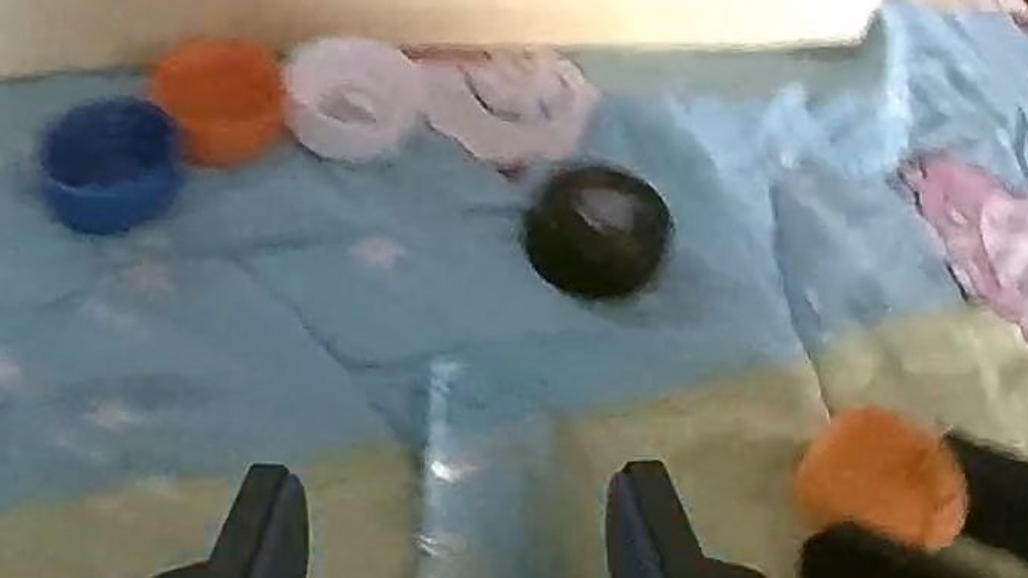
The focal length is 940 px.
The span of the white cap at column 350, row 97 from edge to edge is 3 cm.
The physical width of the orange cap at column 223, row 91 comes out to 3 cm.
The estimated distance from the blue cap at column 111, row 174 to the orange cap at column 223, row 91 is 3 cm.
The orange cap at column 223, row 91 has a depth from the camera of 20 cm.
